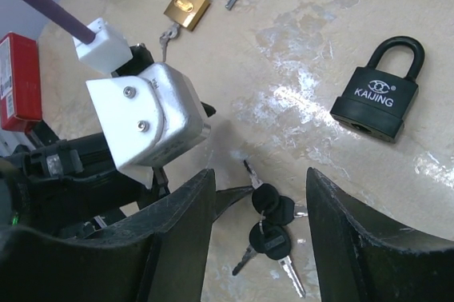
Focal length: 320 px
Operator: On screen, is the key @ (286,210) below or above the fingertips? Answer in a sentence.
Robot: In the 2D image, the key @ (286,210) is below the fingertips.
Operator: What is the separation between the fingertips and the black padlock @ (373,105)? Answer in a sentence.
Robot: From the fingertips, the distance to the black padlock @ (373,105) comes to 14.0 cm.
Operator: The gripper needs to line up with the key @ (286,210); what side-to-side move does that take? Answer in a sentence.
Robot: To line the gripper up with the key @ (286,210), it needs to move 2.3 cm to the right.
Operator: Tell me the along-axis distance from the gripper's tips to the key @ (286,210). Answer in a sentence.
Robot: In the pointing direction, the distance still to close between the jaws and the key @ (286,210) is 4.9 cm.
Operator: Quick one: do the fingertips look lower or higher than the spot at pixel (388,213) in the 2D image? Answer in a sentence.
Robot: In the 2D image, the fingertips appear higher than the spot at pixel (388,213).
